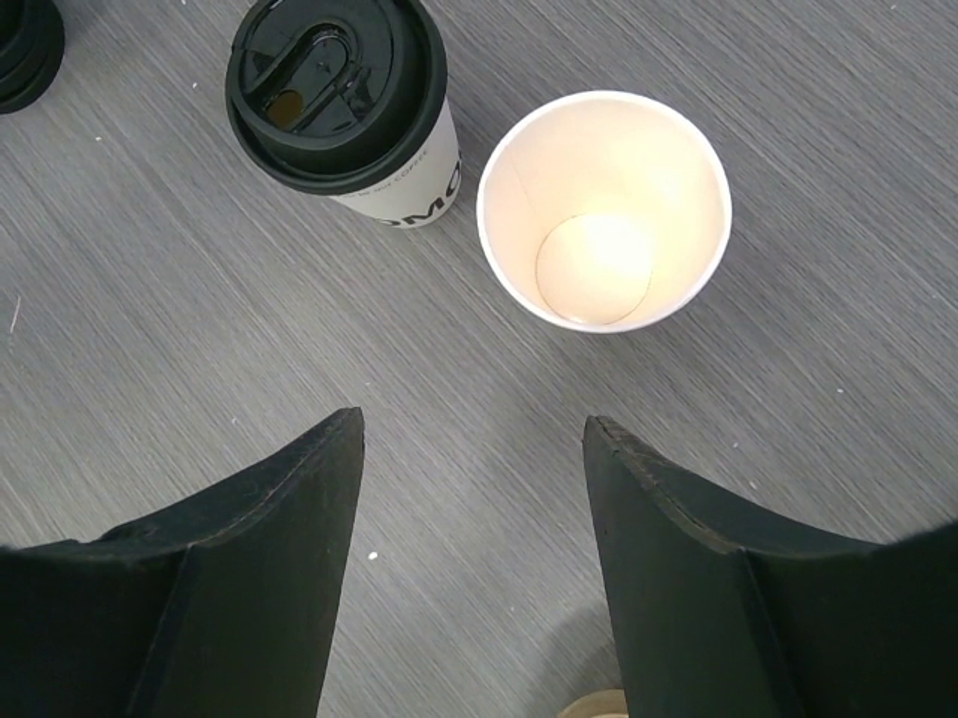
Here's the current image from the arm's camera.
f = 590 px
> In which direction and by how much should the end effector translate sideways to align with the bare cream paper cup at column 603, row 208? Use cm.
Right 6.6cm
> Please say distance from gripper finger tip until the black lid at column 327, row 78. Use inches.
6.0in
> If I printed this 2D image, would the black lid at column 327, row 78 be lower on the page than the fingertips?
No
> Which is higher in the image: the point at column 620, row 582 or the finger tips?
The finger tips
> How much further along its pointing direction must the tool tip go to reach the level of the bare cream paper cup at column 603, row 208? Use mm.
174mm
